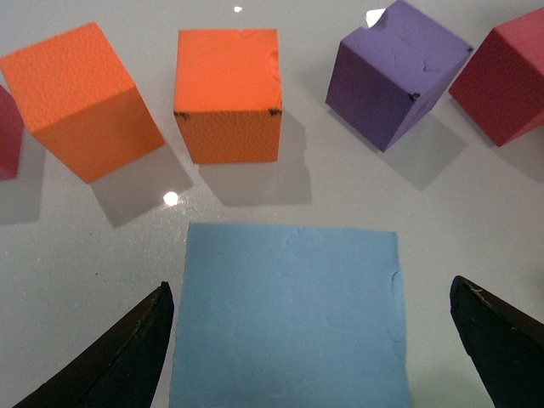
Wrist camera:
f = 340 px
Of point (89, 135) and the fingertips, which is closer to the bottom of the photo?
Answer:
The fingertips.
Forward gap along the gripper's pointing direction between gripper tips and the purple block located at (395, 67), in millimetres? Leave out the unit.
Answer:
135
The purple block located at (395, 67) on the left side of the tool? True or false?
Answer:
False.
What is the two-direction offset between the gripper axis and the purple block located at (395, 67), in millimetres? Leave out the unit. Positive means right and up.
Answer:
64, 42
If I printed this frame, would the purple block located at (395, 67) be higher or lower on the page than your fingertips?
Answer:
Higher.
